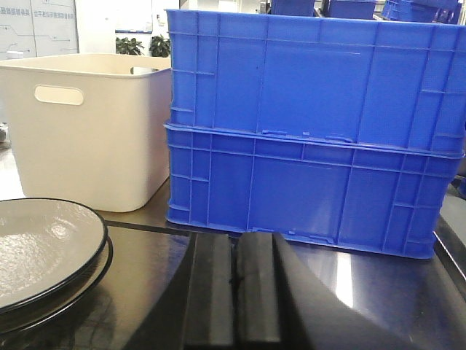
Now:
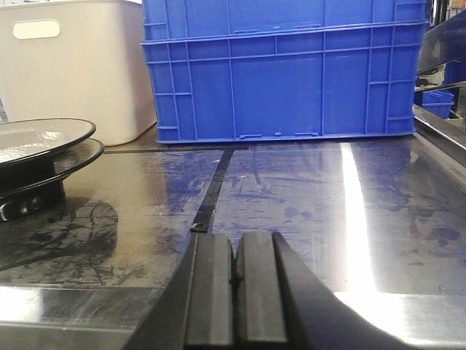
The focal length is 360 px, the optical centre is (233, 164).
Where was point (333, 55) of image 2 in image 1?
[360, 171]
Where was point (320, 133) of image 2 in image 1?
[336, 241]
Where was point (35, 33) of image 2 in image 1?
[57, 98]
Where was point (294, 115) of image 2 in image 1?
[311, 219]
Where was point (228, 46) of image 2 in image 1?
[253, 144]
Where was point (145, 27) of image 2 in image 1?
[171, 110]
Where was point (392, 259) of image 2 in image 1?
out of view
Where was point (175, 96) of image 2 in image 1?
[191, 181]
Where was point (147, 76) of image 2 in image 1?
[165, 140]
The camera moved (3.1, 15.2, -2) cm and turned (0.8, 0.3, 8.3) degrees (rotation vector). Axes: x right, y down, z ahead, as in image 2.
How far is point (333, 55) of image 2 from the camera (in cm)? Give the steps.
Match in image 1: (360, 171)
Lens distortion: small
With the camera's turn undone = (360, 171) rotated by (-0.8, -0.3, -8.3) degrees = (358, 158)
Shift in y = 158 - 55 = 103 px
Pixels from centre = 158 - 164 = -6 px
Depth = (focal length · move down - pixels from centre · move ahead) / shift = (360 · 15.2 - (-6) · (-2)) / 103 = (5472 - 12) / 103 = 5460 / 103 = 53.0 cm
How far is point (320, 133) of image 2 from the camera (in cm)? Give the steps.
Match in image 1: (336, 241)
Lens distortion: small
With the camera's turn undone = (336, 241) rotated by (-0.8, -0.3, -8.3) degrees = (345, 231)
Shift in y = 231 - 133 = 98 px
Pixels from centre = 231 - 164 = 67 px
Depth = (focal length · move down - pixels from centre · move ahead) / shift = (360 · 15.2 - 67 · (-2)) / 98 = (5472 - (-134)) / 98 = 5606 / 98 = 57.2 cm
